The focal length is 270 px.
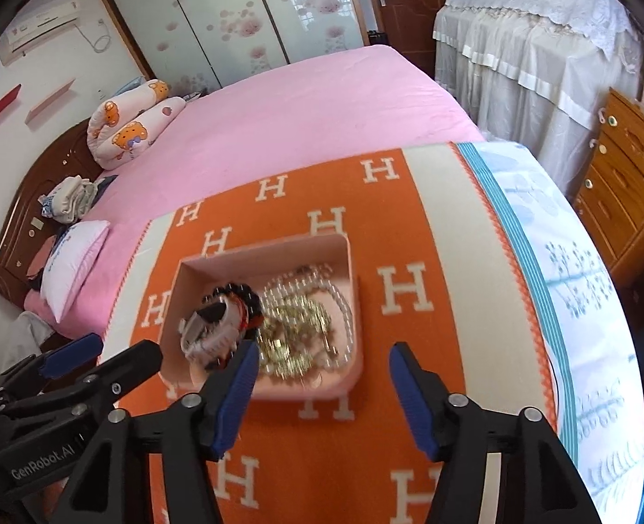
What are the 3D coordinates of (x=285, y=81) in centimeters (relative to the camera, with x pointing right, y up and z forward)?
(-22.7, 112.7, 140.5)

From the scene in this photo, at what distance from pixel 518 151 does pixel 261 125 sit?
951 millimetres

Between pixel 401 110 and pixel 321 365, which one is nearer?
pixel 321 365

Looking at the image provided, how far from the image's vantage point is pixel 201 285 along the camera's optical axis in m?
0.329

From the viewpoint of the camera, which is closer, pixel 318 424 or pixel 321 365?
pixel 318 424

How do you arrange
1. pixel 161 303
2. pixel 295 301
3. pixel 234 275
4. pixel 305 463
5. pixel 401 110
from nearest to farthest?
pixel 305 463
pixel 295 301
pixel 234 275
pixel 161 303
pixel 401 110

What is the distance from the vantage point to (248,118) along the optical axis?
111.3cm

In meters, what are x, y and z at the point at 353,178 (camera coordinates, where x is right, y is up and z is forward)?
(0.047, 0.126, 0.396)

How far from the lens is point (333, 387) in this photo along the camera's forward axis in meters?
0.192

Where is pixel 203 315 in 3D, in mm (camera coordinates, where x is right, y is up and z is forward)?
(-132, -58, 278)

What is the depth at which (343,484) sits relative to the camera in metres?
0.175

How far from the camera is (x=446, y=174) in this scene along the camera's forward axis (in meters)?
0.353

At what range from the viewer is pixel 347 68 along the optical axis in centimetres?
128.3

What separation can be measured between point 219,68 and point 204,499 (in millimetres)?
3470

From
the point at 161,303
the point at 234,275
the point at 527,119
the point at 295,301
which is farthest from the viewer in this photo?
the point at 527,119

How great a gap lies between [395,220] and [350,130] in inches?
22.82

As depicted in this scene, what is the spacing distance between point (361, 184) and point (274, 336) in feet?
0.809

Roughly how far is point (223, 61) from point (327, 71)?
6.192 ft

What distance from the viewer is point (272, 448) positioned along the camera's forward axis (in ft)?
0.685

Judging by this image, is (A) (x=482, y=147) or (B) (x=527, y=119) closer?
(A) (x=482, y=147)

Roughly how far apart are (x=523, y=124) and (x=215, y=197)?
1522 millimetres

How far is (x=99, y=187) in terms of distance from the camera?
1377 millimetres

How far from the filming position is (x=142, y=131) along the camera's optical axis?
149.4 centimetres
